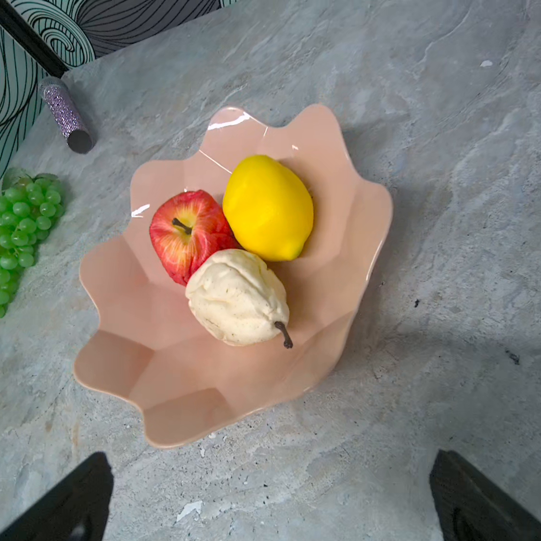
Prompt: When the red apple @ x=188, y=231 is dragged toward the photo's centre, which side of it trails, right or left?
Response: Left

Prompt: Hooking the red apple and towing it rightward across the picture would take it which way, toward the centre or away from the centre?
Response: Toward the centre

